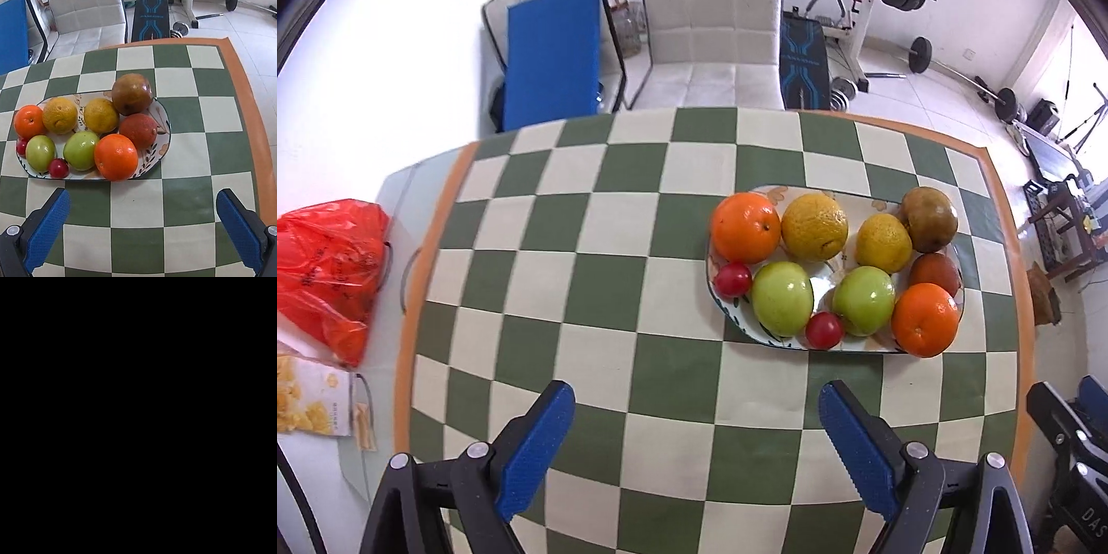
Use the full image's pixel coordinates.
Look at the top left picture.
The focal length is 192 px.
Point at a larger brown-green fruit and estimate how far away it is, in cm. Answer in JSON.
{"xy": [132, 93], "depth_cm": 26.9}
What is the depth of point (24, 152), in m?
0.29
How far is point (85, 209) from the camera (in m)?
0.28
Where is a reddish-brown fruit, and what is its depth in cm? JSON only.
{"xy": [138, 127], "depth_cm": 26.6}
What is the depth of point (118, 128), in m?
0.30
